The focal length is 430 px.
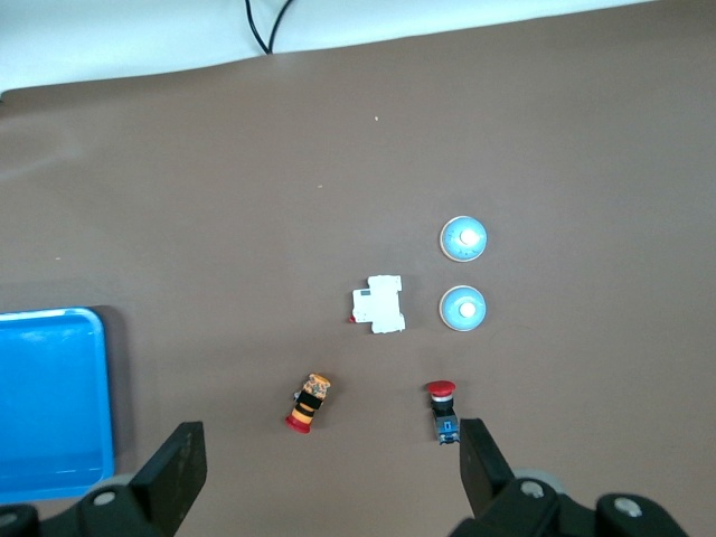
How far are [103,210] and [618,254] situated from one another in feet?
2.457

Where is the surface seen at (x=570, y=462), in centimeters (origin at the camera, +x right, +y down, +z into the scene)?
(29.6, 27.2, 60.7)

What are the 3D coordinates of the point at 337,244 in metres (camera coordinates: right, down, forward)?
(-0.034, -0.037, 0.624)

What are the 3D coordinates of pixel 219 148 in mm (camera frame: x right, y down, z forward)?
(-206, -179, 632)

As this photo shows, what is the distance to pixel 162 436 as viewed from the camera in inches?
24.62

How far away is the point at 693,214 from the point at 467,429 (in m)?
0.651

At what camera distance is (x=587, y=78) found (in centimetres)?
61.5

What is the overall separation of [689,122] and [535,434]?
19.45 inches

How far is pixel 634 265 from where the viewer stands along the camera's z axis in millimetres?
608

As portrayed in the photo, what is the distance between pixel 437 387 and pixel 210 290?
351 mm

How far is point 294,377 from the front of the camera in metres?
0.622

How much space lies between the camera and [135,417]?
0.627 m

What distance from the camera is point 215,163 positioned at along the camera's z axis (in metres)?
0.632

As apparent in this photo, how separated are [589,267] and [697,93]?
0.291 metres

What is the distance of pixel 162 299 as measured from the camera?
0.630 m

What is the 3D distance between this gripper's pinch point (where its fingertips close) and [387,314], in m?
0.426

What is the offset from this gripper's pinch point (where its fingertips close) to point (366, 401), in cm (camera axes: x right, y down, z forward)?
(1.9, 12.7, 45.5)

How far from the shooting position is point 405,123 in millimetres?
624

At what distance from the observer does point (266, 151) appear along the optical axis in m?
0.630

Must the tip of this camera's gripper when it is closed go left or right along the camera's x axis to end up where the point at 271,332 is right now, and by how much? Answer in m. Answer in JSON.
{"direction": "left", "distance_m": 0.118}

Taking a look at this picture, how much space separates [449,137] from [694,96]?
1.148 feet

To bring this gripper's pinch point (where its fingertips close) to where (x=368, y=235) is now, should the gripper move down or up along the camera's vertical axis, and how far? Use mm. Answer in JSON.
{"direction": "up", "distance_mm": 110}
